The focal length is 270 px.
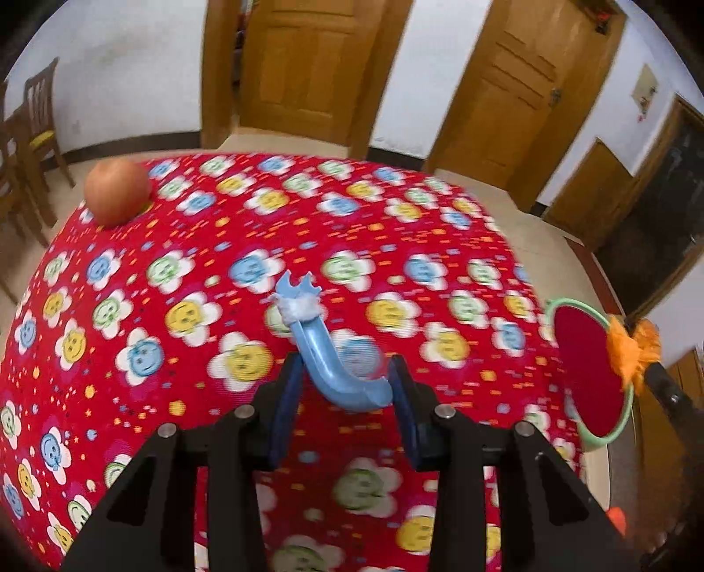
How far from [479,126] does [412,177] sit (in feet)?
5.283

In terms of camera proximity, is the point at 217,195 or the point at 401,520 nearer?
the point at 401,520

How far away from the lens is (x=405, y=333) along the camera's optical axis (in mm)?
191

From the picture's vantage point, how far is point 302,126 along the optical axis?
146.1 cm

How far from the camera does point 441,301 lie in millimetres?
217

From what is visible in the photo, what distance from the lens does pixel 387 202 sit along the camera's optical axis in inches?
11.28

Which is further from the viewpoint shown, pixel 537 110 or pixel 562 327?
pixel 537 110

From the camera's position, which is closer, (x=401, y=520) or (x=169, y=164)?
(x=401, y=520)

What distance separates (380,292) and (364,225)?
7.9cm

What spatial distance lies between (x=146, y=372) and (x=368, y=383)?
0.453 feet

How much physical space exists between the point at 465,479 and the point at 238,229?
23.0 cm

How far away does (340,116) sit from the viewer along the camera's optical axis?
1.374 meters

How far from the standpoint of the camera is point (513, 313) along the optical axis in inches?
9.01

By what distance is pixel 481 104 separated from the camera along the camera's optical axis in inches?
49.49

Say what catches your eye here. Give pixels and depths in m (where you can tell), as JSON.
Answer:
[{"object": "bag", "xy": [634, 348]}, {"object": "bin", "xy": [585, 352]}, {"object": "round orange-red fruit", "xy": [118, 192]}, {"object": "red flowered tablecloth", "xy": [220, 264], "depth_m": 0.192}]

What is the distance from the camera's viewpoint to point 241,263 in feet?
0.643

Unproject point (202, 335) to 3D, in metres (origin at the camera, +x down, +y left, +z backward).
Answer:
(0.028, 0.095, -0.156)

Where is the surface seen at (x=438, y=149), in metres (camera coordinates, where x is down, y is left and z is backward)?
(-0.829, -0.524, -1.370)
